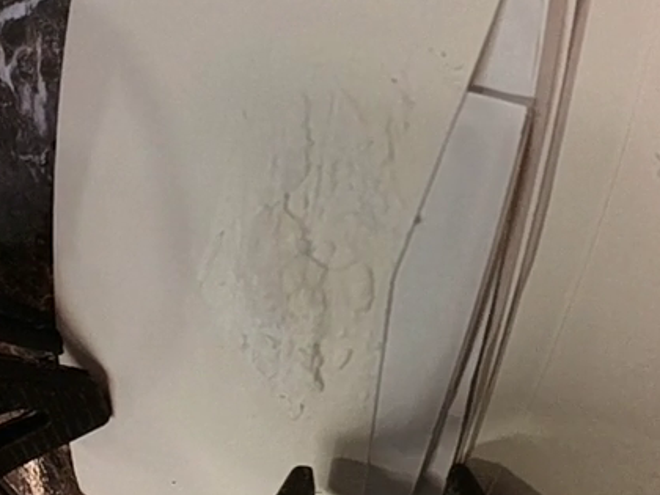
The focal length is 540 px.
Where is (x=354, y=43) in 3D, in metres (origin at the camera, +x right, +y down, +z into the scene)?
(0.004, -0.033, 0.083)

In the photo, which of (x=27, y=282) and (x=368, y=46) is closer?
(x=368, y=46)

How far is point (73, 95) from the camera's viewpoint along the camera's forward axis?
0.122 metres

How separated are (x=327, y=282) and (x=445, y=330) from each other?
2.2 centimetres

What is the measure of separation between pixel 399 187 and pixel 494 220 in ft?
0.052

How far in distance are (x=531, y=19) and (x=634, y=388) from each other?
2.35 inches

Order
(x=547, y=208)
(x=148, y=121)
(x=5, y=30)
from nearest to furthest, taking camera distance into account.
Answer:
(x=547, y=208)
(x=148, y=121)
(x=5, y=30)

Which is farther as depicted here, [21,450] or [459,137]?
[21,450]

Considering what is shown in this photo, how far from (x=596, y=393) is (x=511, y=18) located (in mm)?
60

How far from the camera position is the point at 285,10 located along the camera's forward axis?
0.087 meters

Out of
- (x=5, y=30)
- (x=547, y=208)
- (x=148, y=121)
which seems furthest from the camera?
(x=5, y=30)

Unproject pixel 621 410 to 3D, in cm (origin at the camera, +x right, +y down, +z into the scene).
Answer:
(4.7, 2.7, 7.6)

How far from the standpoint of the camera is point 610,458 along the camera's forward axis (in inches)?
3.11

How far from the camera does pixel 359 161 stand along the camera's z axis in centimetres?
8.7

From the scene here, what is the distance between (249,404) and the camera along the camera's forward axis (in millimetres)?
111

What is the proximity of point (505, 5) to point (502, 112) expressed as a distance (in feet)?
0.053

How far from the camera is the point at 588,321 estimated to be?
2.99 inches

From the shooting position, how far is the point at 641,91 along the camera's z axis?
0.213 feet

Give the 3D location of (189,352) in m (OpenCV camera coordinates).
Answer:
(-0.032, 0.024, 0.117)

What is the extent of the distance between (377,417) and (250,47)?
0.235 feet

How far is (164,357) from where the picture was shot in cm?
12.1

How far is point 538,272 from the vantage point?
0.078 m

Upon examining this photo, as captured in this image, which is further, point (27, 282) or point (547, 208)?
point (27, 282)
